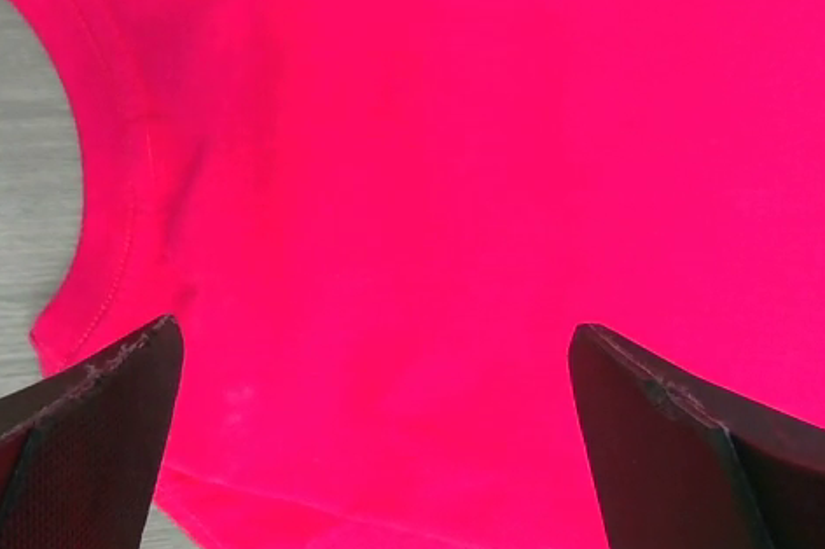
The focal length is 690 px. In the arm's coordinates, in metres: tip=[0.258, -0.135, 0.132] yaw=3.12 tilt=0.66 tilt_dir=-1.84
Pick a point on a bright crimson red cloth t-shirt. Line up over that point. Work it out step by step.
Bright crimson red cloth t-shirt: pixel (436, 98)
Spot straight below the gripper: (326, 227)
Gap right in the image ≈ 0.042 m
Gap up in the image ≈ 0.047 m
Image right, in the arm's axes = (cos(yaw), sin(yaw)) = (cos(3.12), sin(3.12)) = (-1.000, 0.022)
Image up, in the arm's axes = (-sin(yaw), cos(yaw)) = (-0.022, -1.000)
Move = gap right × image right + gap up × image up = 0.042 × (-1.000, 0.022) + 0.047 × (-0.022, -1.000) = (-0.043, -0.046) m
Target = tip + move = (0.258, -0.135) + (-0.043, -0.046) = (0.215, -0.181) m
Distance to move = √((-0.043)² + (-0.046)²) = 0.063 m
Lined up before the move (within 0.02 m)? 0.063 ≥ 0.02, so no
